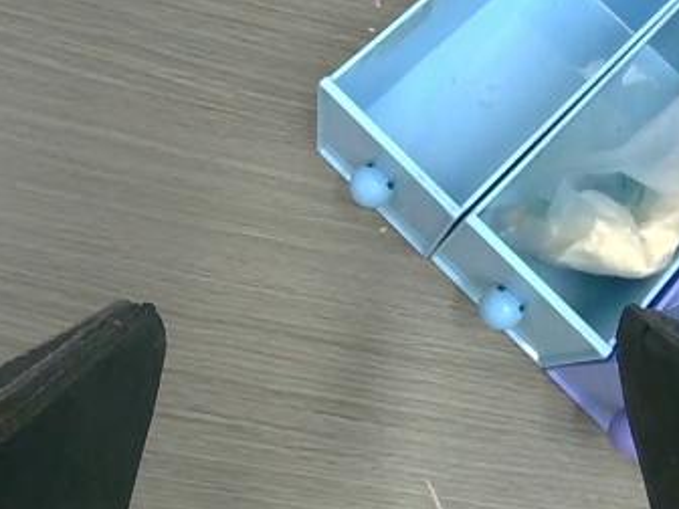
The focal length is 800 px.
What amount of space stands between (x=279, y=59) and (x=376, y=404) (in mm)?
169

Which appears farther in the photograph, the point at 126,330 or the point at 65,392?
the point at 126,330

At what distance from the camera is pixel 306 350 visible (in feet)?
1.166

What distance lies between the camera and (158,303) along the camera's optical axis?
354 millimetres

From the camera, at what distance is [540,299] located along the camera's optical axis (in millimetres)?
298

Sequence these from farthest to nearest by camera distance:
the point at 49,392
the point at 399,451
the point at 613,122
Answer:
the point at 613,122 → the point at 399,451 → the point at 49,392

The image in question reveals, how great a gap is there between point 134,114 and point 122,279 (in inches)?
3.03

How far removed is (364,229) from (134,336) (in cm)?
23.6

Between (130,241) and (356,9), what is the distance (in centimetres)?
15.6

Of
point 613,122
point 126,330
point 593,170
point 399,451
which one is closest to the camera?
point 126,330

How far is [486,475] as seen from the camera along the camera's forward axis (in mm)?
350

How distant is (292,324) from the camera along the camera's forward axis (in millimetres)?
357

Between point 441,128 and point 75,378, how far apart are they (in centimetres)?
28.7

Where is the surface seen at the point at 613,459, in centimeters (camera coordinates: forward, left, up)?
(35.6, -12.5, -9.4)

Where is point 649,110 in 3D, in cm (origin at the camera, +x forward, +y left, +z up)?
(38.6, -15.7, 7.3)

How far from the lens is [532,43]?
1.274ft

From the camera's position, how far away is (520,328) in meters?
0.347

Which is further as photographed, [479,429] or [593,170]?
[479,429]

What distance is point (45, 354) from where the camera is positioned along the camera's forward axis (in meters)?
0.117

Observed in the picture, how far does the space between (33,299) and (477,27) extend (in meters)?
0.243

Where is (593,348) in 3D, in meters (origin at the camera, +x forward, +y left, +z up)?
(0.293, -0.095, -0.035)

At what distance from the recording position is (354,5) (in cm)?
39.0

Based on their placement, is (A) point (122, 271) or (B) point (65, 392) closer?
(B) point (65, 392)
